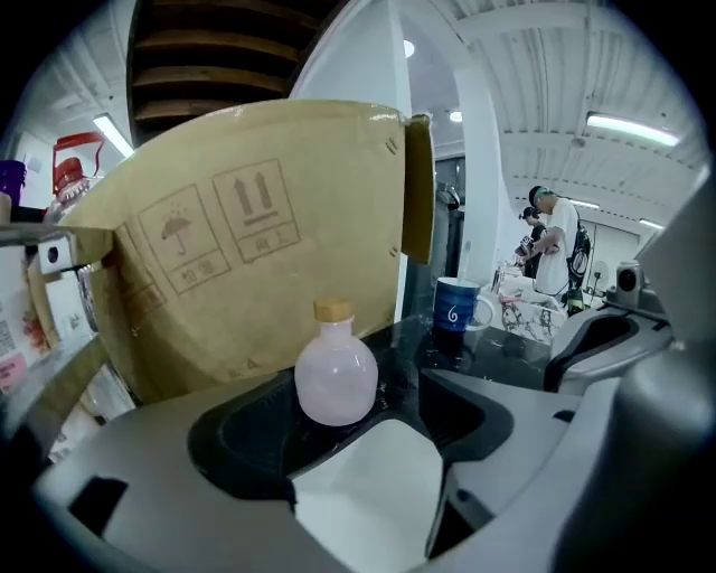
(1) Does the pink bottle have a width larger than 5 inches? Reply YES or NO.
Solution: NO
